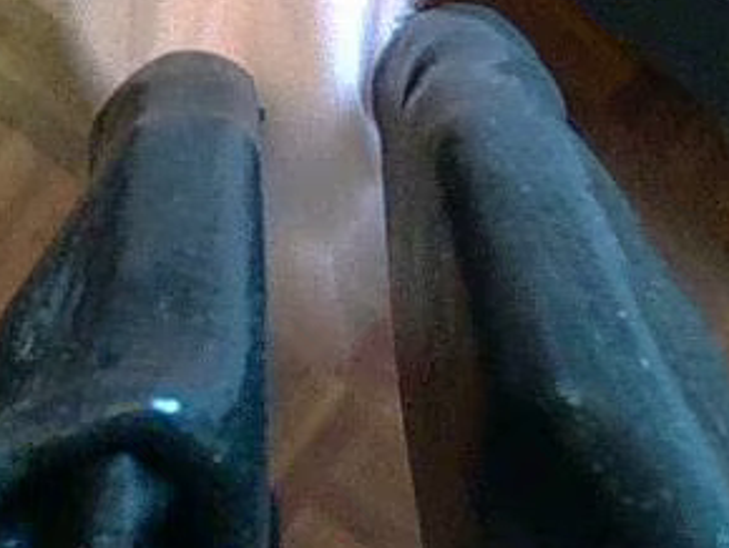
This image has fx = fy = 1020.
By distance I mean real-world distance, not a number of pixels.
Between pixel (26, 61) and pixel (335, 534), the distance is 15.3 inches.
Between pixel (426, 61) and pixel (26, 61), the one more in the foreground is pixel (426, 61).
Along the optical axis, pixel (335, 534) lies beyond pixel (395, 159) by 24.8 inches.
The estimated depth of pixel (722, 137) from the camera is 28.4 inches.
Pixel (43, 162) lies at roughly 25.7 inches from the camera.
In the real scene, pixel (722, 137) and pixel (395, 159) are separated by 27.3 inches, point to point.
